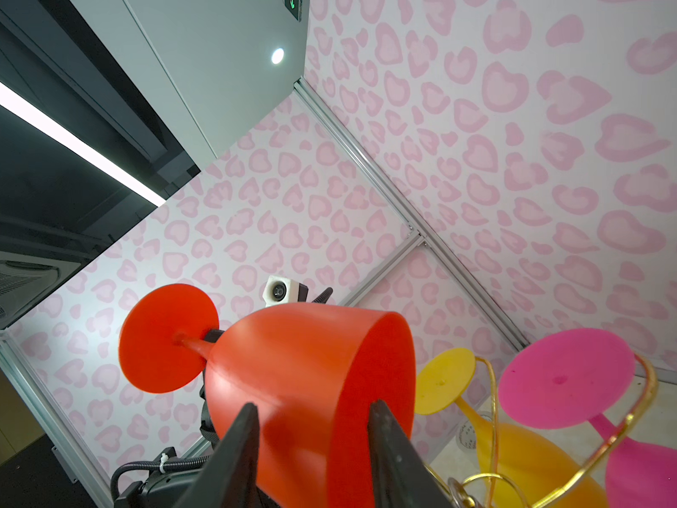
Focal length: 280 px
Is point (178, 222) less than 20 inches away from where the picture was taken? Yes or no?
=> No
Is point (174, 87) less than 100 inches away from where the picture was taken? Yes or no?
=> Yes
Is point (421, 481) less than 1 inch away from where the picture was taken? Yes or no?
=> No
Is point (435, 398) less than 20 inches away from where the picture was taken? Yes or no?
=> Yes
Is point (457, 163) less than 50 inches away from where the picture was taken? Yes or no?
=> Yes
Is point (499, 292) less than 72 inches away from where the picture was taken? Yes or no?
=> Yes
